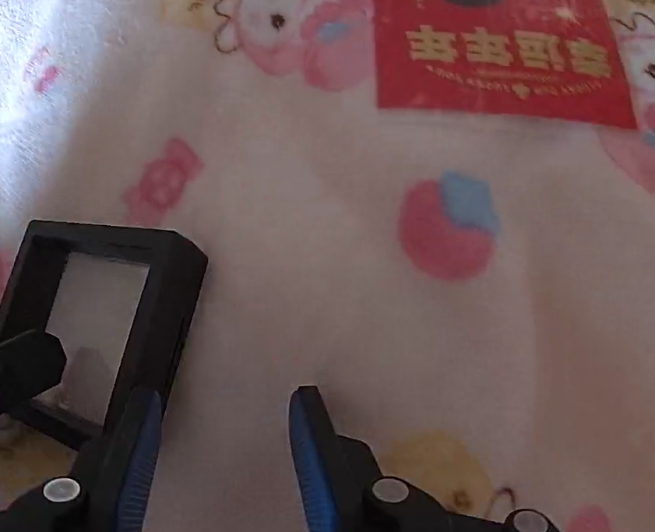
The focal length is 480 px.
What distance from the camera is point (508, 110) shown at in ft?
0.452

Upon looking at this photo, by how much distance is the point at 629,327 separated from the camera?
0.392 feet

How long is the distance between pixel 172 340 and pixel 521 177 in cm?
11.3

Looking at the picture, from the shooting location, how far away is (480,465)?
0.119 m

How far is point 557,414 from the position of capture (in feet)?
0.391

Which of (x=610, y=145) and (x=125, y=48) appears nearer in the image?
(x=610, y=145)

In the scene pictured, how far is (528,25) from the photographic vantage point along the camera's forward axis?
14.1 cm

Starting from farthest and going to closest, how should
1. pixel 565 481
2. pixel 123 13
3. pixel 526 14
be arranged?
pixel 123 13 → pixel 526 14 → pixel 565 481

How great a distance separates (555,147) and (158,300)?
127 millimetres

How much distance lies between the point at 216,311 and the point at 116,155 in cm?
7.1

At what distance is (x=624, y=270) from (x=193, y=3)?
179mm

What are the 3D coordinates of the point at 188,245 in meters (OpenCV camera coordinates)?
(-0.040, -0.006, 0.136)

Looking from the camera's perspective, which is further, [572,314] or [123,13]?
[123,13]

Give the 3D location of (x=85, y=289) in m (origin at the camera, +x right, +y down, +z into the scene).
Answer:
(-0.080, 0.008, 0.145)

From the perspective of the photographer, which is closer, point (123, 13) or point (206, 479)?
point (206, 479)

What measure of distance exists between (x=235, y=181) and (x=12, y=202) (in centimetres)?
9.4

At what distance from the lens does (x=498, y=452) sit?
11.9 cm

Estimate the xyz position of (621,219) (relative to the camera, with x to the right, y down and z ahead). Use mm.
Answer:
(90, -14, 126)

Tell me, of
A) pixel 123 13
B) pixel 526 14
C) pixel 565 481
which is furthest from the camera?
pixel 123 13

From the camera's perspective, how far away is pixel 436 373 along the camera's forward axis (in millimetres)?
126

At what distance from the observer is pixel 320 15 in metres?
0.155

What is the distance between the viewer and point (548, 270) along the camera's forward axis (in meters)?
0.127

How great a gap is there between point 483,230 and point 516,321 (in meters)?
0.027
